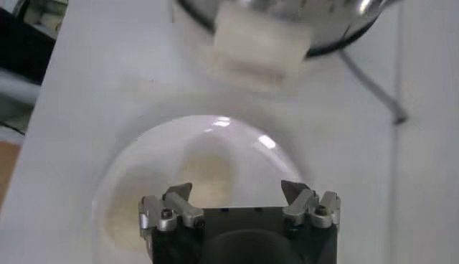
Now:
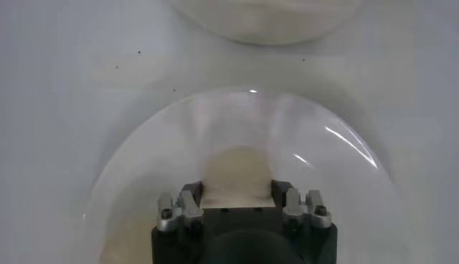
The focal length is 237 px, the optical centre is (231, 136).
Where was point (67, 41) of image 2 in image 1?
[102, 63]
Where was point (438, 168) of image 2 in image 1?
[342, 190]
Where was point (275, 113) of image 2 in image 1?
[239, 137]
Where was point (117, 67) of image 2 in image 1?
[135, 87]
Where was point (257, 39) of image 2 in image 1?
[236, 85]
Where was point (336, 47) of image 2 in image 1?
[289, 99]
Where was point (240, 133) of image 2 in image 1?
[214, 147]
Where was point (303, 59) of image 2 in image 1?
[265, 103]
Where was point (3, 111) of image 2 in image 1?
[48, 105]
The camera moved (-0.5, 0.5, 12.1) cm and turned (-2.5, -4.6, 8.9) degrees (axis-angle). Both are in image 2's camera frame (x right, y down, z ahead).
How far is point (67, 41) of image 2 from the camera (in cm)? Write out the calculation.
Same point in image 1: (102, 63)
Lens distortion: small
Without the rotation = (102, 63) rotated by (2.5, 4.6, -8.9) degrees = (114, 74)
Parallax in x = 114 - 67 = 47 px
Pixels from centre = 114 - 231 = -117 px
Depth = (focal length × move right - pixels from centre × move ahead) / parallax = (237 × (-0.5) - (-117) × 12.1) / 47 = (-118.5 - (-1415.7)) / 47 = 1297.2 / 47 = 27.6 cm
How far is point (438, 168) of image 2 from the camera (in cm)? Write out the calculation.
Same point in image 1: (342, 190)
Lens distortion: small
Without the rotation = (342, 190) rotated by (2.5, 4.6, -8.9) degrees = (372, 161)
Parallax in x = 372 - 438 = -66 px
Pixels from centre = 372 - 231 = 141 px
Depth = (focal length × move right - pixels from centre × move ahead) / parallax = (237 × (-0.5) - 141 × 12.1) / (-66) = (-118.5 - 1706.1) / (-66) = -1824.6 / (-66) = 27.6 cm
